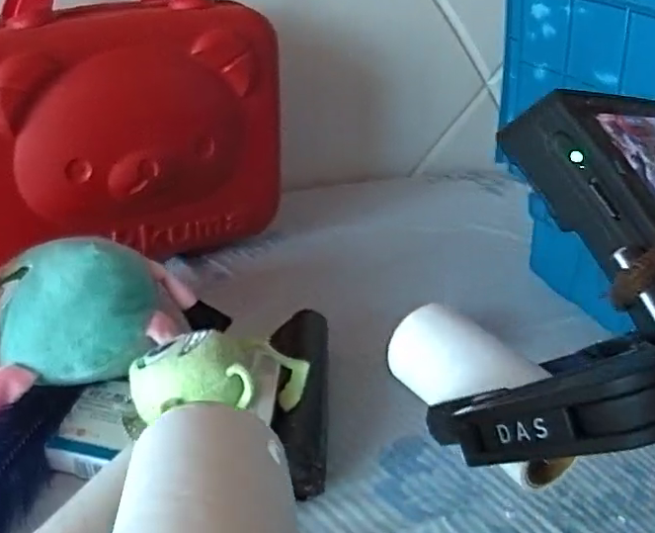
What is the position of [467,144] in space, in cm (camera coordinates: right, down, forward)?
(22.2, -19.6, 93.2)

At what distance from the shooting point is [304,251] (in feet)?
1.992

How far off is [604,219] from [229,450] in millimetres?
118

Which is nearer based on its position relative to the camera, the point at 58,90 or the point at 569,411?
the point at 569,411

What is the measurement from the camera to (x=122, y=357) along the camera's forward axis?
0.343 metres

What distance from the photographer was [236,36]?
19.18 inches

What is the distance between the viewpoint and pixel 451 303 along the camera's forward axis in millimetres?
543

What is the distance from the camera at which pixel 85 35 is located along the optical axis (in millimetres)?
422

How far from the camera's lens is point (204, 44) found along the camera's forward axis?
47.3 centimetres

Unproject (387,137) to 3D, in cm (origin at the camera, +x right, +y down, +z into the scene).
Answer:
(8.7, -18.1, 83.9)

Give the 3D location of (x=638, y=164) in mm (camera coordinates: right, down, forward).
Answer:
(87, -33, 153)

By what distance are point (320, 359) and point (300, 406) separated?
0.057 meters

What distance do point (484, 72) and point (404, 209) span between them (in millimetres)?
319

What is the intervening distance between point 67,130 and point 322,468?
0.307m

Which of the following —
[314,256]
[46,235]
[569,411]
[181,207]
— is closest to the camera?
[569,411]

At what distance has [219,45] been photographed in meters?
0.480

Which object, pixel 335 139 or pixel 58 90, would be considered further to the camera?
pixel 335 139

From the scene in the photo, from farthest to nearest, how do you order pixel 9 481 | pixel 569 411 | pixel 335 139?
pixel 335 139
pixel 9 481
pixel 569 411

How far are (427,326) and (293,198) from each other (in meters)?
0.461

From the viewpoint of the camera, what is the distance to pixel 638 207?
5.82 inches

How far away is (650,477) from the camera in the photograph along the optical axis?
36.8 centimetres

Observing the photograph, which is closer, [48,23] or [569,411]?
[569,411]

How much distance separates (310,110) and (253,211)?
237 millimetres
